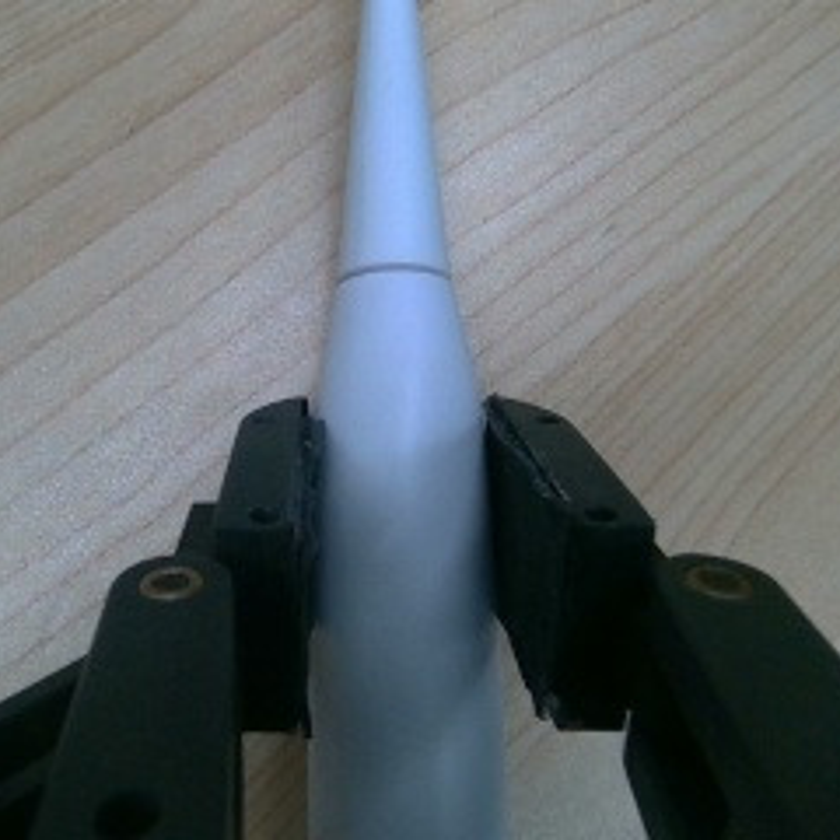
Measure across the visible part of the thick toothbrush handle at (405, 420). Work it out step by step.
Physical size: about 1.9 cm
Edge pixels: (323, 420), (481, 420)
Size in the image = 481 - 323 = 158 px
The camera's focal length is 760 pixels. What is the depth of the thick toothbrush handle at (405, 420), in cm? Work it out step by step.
Distance = focal length * physical size / size in the image = 760 * 1.9 / 158 = 9.1 cm
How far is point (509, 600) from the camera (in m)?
0.086
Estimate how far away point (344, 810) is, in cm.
8.2
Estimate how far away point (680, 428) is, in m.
0.117
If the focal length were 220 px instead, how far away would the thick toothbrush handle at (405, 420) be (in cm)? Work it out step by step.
Distance = focal length * physical size / size in the image = 220 * 1.9 / 158 = 2.6 cm
